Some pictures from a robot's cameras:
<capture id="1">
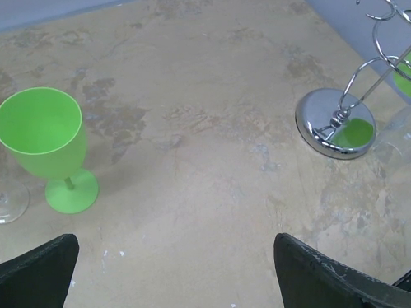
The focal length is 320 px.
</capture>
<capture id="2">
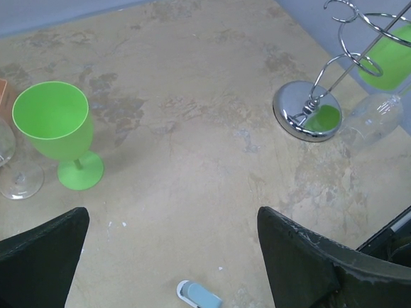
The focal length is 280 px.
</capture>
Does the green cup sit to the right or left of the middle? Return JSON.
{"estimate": "left"}
